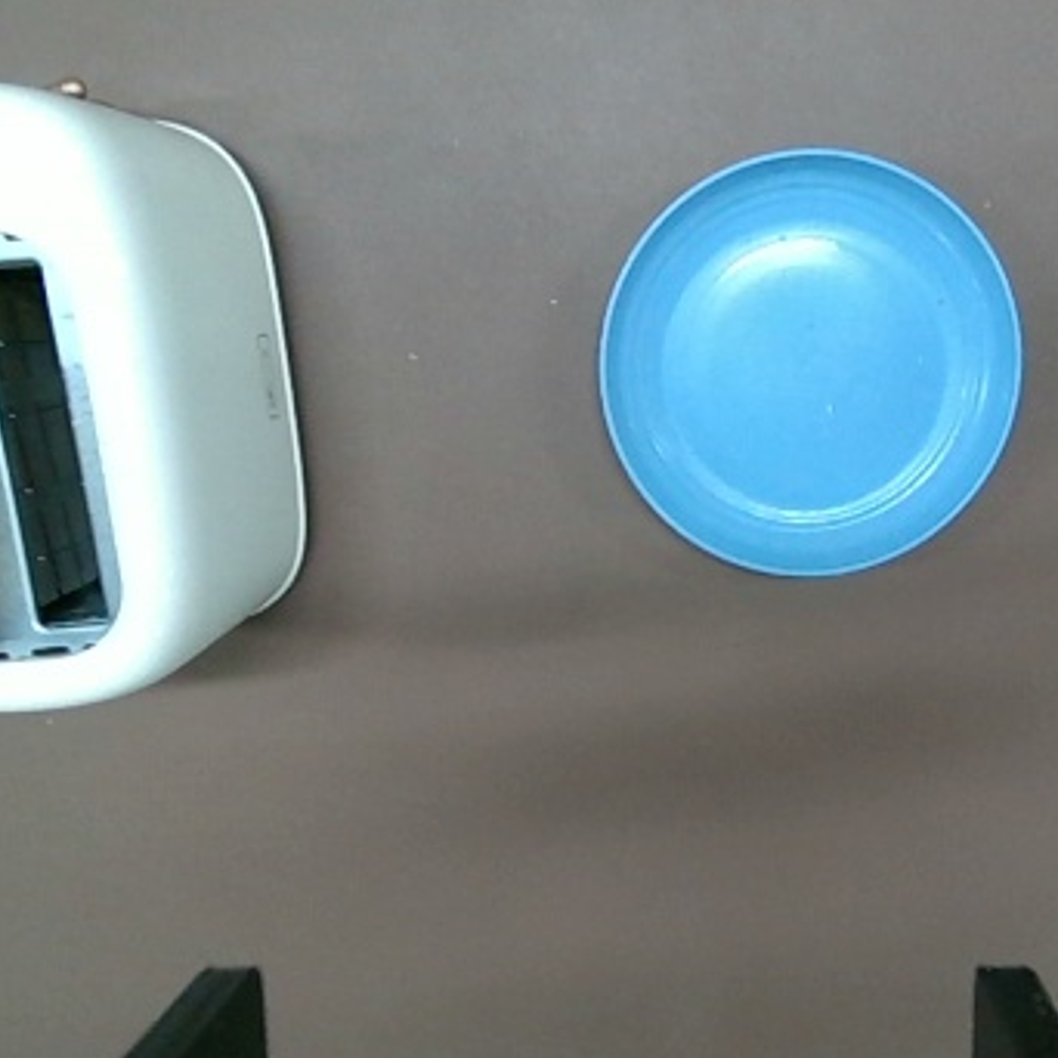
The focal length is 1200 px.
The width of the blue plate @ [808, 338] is 19.8cm.
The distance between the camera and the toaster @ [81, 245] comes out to 40.7cm.
